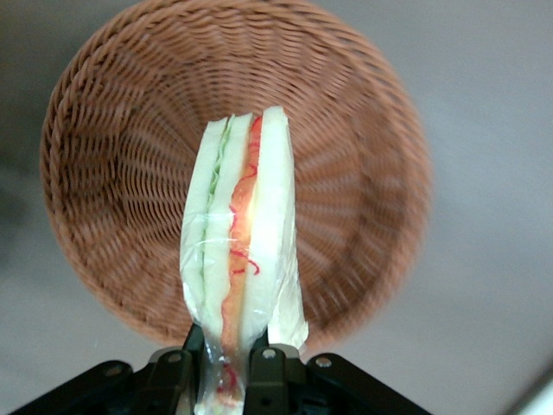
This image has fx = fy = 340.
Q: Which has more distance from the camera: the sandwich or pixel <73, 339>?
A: pixel <73, 339>
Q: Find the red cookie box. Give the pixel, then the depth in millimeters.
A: No red cookie box visible.
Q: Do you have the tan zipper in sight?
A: No.
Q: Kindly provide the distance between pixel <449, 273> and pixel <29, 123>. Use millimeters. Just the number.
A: 411
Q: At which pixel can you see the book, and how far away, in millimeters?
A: Not in view.
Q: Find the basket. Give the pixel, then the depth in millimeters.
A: <112, 173>, 290mm
